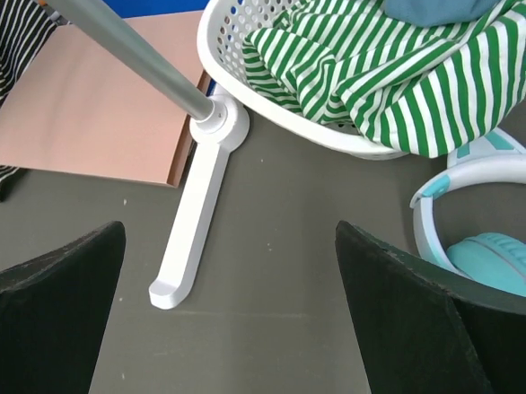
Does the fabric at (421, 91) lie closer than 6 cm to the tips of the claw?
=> no
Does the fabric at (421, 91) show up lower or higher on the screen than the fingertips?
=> higher
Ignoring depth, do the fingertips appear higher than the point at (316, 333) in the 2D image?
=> yes
